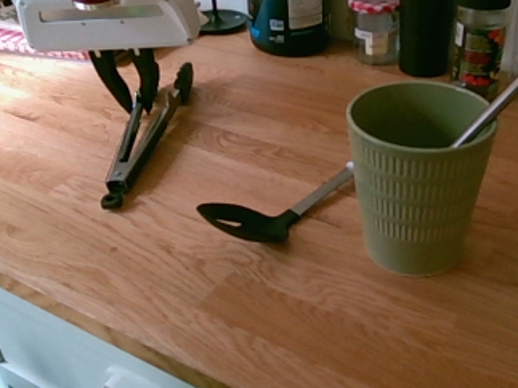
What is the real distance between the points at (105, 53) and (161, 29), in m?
0.09
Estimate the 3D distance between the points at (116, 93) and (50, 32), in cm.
10.1
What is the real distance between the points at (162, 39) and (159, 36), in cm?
0.5
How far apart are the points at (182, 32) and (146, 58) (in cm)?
6.4
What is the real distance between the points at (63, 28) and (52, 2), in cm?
3.1
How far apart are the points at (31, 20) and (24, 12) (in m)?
0.01
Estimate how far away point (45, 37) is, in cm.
72.0
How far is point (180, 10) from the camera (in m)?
0.69
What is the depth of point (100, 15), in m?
0.70
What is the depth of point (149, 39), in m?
0.71
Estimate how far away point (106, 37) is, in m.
0.72
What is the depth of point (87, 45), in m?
0.72
